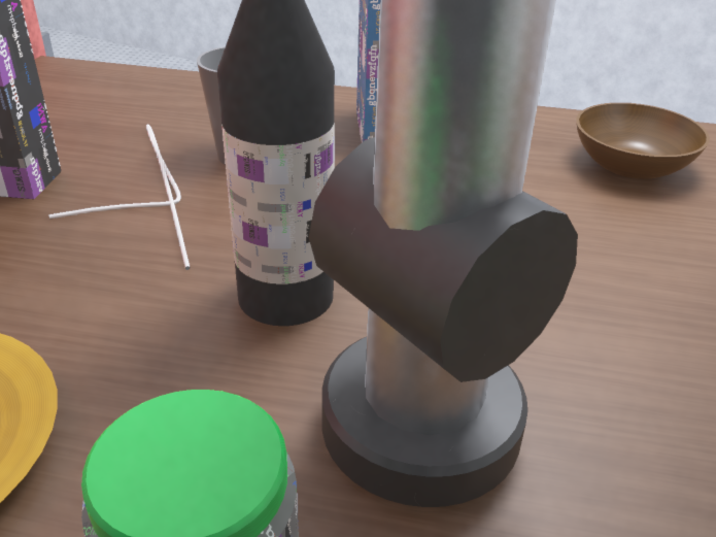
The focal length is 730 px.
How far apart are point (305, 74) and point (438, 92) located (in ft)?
0.539

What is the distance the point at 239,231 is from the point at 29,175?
284 millimetres

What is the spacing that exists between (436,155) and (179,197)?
0.429 meters

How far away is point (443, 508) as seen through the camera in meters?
0.421

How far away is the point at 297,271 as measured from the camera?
52.3cm

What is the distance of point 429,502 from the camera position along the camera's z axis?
0.415m

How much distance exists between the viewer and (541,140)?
823 millimetres

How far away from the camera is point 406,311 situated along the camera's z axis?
34.7cm

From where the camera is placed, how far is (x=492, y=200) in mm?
334

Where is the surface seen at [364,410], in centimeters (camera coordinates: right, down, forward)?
(0.4, 8.5, 43.5)

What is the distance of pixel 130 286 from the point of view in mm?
586

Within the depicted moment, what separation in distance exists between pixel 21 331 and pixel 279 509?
343mm

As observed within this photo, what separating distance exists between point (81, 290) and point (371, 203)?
317mm

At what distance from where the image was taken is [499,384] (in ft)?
1.493

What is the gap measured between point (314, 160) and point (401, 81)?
177mm

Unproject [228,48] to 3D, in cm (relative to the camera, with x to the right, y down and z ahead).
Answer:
(-8.1, -13.7, 45.2)

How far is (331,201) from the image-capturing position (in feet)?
1.253

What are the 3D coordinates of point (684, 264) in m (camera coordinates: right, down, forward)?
(0.282, -0.004, 0.629)
